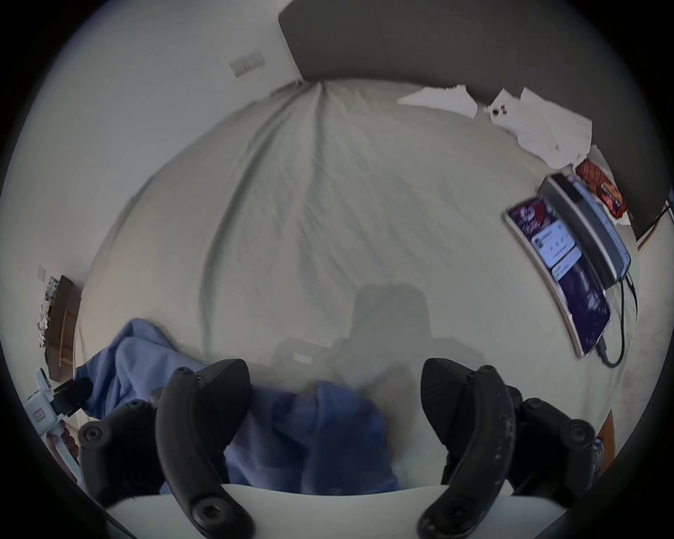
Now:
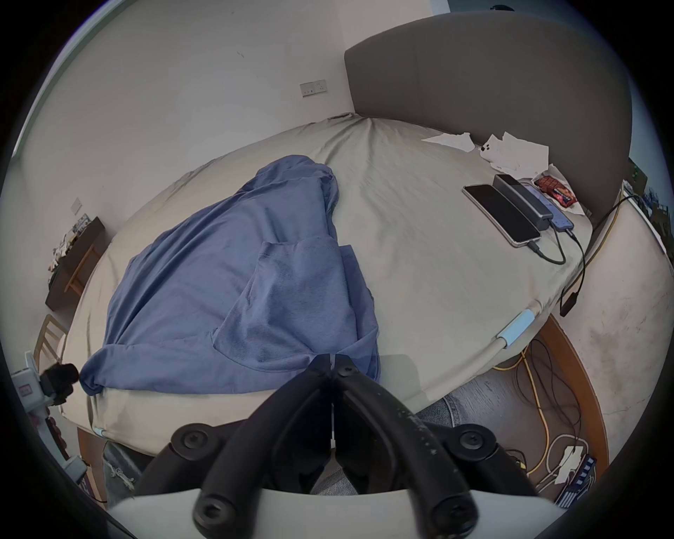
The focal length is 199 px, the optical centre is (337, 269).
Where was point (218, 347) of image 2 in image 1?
out of view
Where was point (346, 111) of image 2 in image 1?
[291, 80]
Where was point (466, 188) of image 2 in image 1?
[509, 214]
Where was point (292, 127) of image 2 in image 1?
[230, 114]
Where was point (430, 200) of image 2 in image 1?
[451, 268]
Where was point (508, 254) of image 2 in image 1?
[568, 384]
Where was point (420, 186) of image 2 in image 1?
[424, 221]
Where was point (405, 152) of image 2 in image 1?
[376, 127]
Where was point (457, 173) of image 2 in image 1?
[478, 167]
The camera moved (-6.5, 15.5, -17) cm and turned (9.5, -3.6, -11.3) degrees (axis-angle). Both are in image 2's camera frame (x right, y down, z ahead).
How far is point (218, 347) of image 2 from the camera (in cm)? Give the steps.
Same point in image 1: out of view, so can't triangulate
Estimated depth ≈ 17.6 cm
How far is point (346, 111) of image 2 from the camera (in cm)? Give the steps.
Same point in image 1: (291, 80)
Lens distortion: too large to triangulate
Estimated depth ≈ 113.4 cm
